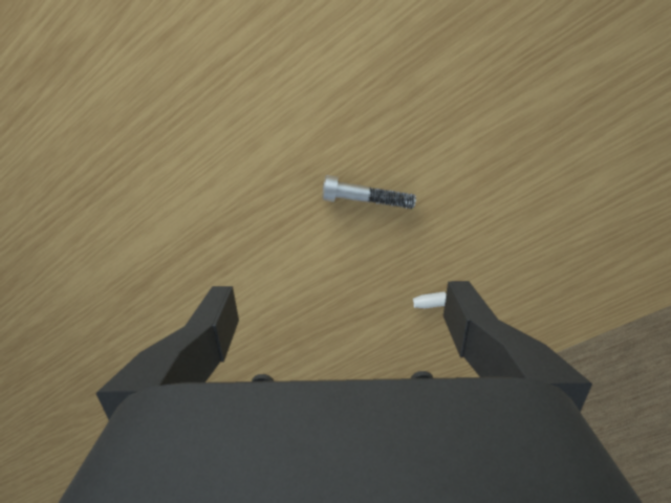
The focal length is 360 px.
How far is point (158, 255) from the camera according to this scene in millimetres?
254

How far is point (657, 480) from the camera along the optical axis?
5.640 ft

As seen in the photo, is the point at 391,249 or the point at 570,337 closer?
the point at 391,249

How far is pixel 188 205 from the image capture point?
0.774ft

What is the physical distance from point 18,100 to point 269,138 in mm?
142

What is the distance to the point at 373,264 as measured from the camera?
256 mm

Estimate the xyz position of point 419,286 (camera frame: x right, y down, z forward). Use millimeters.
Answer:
(61, 25, 265)

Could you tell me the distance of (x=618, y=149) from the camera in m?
0.215

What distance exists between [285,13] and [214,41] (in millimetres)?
40

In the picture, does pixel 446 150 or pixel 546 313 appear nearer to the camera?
pixel 446 150

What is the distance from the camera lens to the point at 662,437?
1561 millimetres

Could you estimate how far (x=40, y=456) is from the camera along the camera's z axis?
37.4 cm

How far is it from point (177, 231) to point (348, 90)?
0.143 m

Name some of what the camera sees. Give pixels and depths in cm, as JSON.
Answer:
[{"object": "bolt", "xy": [365, 194], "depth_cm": 21.7}, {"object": "plug", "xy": [430, 300], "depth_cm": 26.0}]

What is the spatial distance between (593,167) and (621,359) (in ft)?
4.934

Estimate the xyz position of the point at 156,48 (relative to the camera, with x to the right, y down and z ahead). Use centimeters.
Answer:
(-9.4, -10.7, 19.2)

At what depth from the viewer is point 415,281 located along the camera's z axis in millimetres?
262

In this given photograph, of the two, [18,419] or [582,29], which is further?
[18,419]
